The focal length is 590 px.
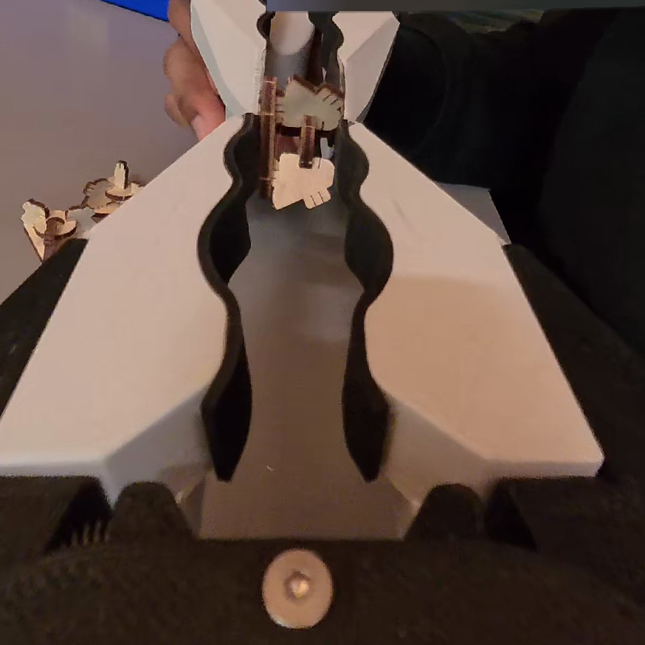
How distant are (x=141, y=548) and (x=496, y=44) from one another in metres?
0.376

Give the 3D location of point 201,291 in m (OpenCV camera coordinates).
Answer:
(-0.017, -0.005, 0.086)

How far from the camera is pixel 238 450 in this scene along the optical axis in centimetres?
20.9

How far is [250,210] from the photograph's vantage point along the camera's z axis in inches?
12.33

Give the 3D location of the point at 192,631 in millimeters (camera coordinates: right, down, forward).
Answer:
(-11, 24, 54)

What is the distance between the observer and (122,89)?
0.365 meters

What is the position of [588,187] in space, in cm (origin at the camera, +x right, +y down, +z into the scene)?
(12.8, -6.6, 28.3)

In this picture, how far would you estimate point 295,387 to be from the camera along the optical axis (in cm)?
24.6

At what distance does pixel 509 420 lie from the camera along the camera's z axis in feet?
0.240

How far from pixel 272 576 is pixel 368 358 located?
2.9cm

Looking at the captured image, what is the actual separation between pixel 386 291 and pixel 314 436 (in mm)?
154

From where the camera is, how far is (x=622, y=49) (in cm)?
26.3

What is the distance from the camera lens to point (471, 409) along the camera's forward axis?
7.4 cm

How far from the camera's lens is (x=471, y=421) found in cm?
7.3

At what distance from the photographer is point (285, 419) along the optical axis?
235 mm
